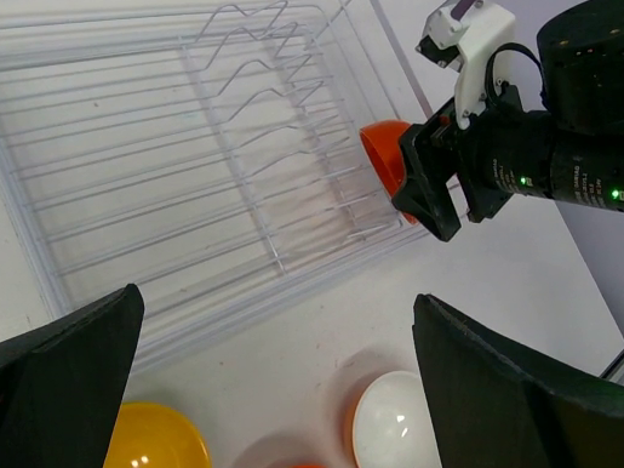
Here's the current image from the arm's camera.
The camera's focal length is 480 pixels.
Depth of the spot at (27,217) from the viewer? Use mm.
385 mm from the camera.
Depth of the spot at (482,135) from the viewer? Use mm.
340 mm from the camera.
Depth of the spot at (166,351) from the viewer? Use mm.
410 mm from the camera.
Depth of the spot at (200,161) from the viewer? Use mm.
480 mm from the camera.
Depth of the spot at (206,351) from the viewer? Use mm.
427 mm from the camera.
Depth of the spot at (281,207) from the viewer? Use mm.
511 mm from the camera.
